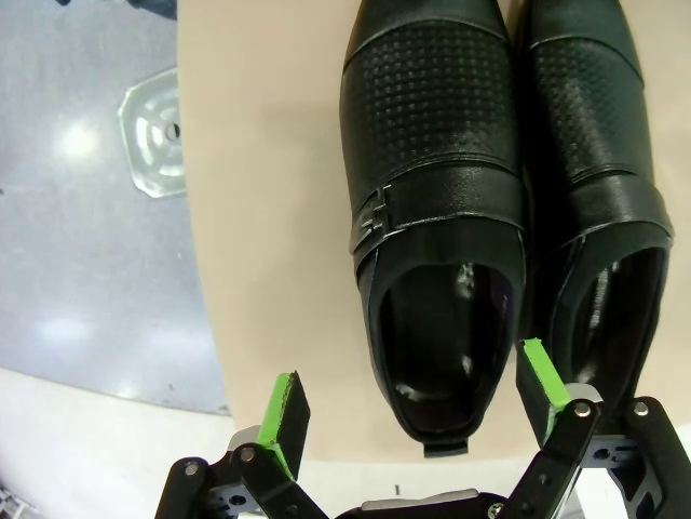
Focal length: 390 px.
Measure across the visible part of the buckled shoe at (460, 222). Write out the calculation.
Real span ≈ 7.6 cm
Endpoints: (351, 231), (525, 217)
Apparent span = √((525 − 351)² + (231 − 217)²) = 175 px
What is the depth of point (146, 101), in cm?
67.9
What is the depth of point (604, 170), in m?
0.145
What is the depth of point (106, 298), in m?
1.352
